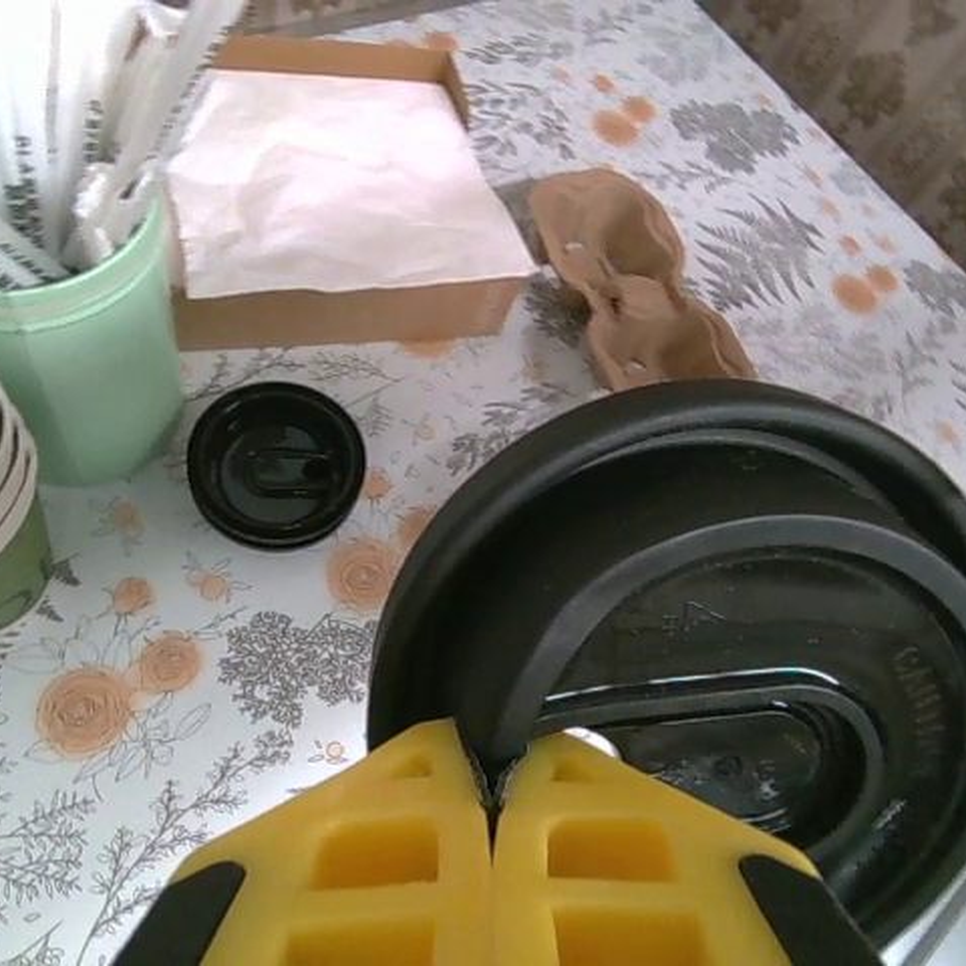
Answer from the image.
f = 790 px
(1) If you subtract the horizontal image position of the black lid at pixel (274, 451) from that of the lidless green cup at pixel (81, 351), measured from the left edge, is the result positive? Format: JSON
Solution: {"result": "no"}
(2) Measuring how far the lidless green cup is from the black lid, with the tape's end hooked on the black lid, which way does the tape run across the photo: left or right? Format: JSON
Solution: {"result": "left"}
